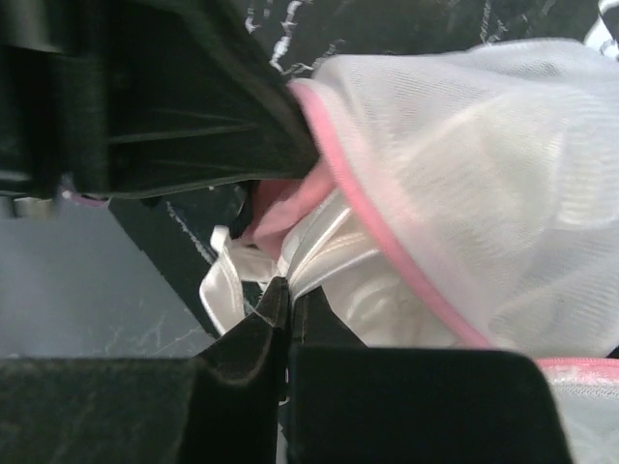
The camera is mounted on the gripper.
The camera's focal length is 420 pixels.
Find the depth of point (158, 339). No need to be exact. 39 centimetres
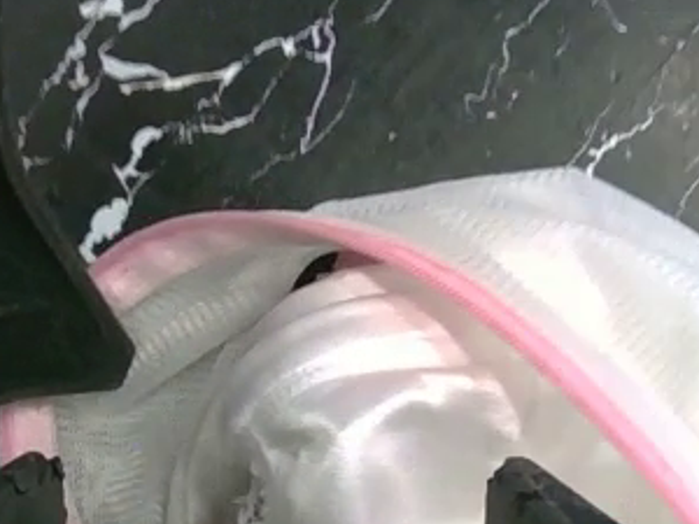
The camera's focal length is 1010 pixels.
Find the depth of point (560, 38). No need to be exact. 31 centimetres
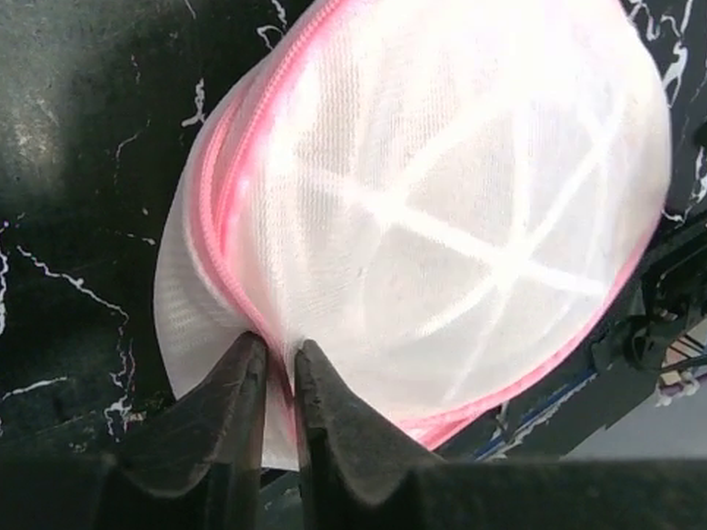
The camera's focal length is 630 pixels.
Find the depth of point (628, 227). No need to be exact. 21 centimetres
